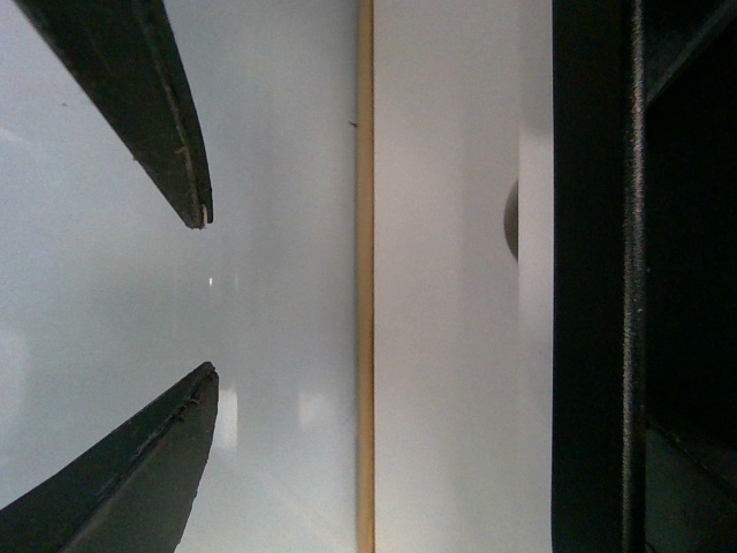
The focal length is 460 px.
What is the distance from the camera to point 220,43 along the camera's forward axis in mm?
189

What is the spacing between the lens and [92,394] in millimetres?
165

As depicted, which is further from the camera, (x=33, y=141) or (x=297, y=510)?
(x=297, y=510)

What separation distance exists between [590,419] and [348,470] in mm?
182

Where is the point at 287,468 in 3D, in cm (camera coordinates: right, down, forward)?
(-3.8, 8.6, 21.1)

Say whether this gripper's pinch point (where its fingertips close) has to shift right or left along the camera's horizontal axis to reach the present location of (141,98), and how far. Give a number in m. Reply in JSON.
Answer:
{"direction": "left", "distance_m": 0.044}

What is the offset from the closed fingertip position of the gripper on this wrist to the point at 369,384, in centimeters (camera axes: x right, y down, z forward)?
(-0.8, 2.7, 12.0)

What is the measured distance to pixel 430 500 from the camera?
0.18 m

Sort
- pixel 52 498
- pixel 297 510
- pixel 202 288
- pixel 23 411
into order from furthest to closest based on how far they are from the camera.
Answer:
pixel 297 510, pixel 202 288, pixel 23 411, pixel 52 498

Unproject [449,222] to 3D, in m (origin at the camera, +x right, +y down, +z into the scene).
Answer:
(0.030, -0.022, 0.170)

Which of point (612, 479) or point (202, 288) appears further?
point (202, 288)

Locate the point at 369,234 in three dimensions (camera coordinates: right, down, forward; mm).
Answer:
(0, -22, 218)

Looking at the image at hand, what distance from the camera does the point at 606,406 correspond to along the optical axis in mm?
69

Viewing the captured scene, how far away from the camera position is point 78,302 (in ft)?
0.53

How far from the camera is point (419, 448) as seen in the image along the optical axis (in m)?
0.19

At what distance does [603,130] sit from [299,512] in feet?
0.68

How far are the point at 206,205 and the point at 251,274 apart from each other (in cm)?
10.7

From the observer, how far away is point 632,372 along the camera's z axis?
0.07m

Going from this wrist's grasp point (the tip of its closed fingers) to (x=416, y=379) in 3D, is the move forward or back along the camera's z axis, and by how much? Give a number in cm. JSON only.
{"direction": "forward", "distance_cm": 8.9}

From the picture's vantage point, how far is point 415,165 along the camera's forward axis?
7.34 inches

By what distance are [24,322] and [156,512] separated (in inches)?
4.47

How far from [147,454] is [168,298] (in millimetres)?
117

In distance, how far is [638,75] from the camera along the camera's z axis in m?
0.06

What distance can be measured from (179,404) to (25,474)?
11.6 cm

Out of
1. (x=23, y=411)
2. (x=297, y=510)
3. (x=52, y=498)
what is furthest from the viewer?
(x=297, y=510)

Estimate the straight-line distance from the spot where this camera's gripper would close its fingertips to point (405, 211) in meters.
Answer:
0.11

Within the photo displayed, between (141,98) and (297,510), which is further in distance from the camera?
(297,510)
